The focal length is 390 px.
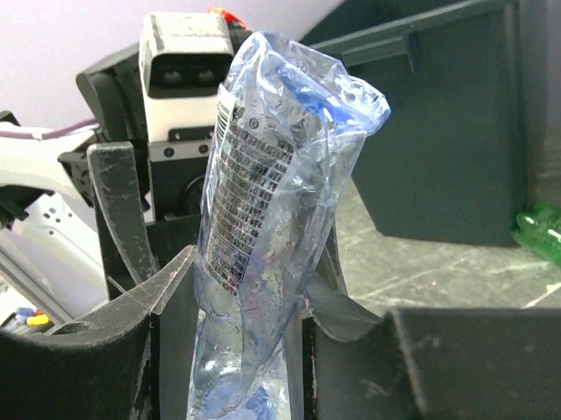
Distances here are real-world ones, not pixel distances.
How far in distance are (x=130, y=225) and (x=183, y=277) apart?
0.09 meters

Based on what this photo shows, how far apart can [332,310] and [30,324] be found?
1.06m

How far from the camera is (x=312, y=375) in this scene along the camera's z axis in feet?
0.24

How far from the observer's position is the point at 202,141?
0.22 meters

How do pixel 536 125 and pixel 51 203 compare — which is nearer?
pixel 51 203

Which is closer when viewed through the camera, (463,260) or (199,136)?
(199,136)

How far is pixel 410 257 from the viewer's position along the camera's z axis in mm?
620

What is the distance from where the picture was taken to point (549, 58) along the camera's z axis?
669 millimetres

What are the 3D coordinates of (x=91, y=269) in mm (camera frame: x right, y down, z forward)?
(-253, 79, 512)

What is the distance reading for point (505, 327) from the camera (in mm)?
34

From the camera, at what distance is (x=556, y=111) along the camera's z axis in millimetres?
713

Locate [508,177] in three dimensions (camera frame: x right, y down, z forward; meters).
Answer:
(0.272, -0.039, 0.482)

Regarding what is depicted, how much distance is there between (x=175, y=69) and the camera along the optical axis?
7.42 inches

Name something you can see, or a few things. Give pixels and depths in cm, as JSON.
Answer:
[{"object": "bin", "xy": [448, 128], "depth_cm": 46.8}]

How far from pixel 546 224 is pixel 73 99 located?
0.76m

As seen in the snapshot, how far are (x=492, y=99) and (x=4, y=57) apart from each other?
735 mm

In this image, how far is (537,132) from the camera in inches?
21.87

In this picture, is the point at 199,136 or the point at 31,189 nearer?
the point at 199,136
